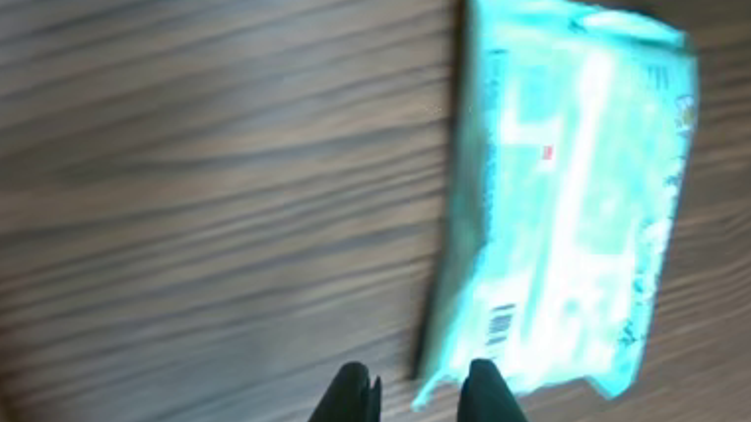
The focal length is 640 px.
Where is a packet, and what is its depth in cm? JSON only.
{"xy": [578, 99], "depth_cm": 18.4}
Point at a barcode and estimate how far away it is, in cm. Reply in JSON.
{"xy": [503, 314], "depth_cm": 19.2}
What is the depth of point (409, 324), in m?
0.20
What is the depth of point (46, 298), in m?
0.17
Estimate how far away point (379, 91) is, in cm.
18.9
